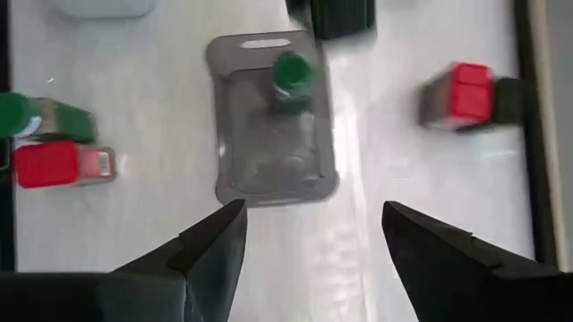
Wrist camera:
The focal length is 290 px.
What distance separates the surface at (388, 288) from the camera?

around 39.9 centimetres

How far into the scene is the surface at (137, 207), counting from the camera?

around 39.6 centimetres

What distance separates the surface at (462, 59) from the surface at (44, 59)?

around 60.0 centimetres

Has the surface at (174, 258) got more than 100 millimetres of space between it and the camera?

no

